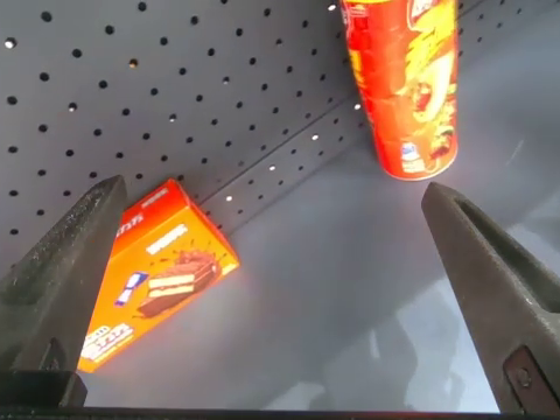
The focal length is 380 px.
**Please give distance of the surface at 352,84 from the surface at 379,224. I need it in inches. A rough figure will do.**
5 in.

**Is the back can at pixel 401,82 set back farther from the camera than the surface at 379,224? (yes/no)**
No.

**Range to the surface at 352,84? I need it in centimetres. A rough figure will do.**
35 cm.

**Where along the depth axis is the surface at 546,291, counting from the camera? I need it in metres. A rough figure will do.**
0.09 m.

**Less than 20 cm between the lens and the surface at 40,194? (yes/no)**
No.

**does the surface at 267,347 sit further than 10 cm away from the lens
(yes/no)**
Yes.

